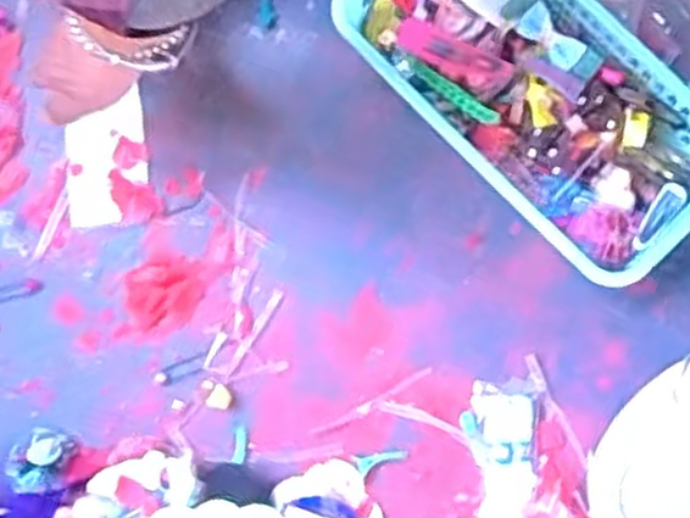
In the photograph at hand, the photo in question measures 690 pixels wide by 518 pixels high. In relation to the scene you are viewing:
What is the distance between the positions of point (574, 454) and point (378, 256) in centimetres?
18.1

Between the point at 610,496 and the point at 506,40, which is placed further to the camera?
the point at 506,40

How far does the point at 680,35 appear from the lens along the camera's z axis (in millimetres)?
613

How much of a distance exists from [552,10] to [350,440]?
309 millimetres

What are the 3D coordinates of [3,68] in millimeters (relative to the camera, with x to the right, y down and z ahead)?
(-230, -130, 686)

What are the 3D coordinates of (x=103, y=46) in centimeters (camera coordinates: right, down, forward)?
(-12.3, -11.0, 51.4)

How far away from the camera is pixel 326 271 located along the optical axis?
2.083ft

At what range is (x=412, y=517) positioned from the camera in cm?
59.4

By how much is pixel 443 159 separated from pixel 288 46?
13.4cm

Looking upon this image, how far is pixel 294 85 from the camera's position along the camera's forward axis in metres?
0.664

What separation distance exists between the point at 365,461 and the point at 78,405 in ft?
0.615

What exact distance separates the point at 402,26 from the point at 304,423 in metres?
0.267

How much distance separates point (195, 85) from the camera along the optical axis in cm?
66.2

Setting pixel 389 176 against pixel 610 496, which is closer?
pixel 610 496

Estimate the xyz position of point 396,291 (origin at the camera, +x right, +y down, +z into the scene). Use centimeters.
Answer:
(3.5, 2.2, 62.2)

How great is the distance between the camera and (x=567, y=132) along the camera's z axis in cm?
57.9

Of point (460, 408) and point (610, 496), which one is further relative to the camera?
point (460, 408)

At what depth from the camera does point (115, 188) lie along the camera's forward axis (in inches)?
26.11

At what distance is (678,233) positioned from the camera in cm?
55.9

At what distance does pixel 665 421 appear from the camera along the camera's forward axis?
54.0 cm

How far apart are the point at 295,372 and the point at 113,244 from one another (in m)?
0.151
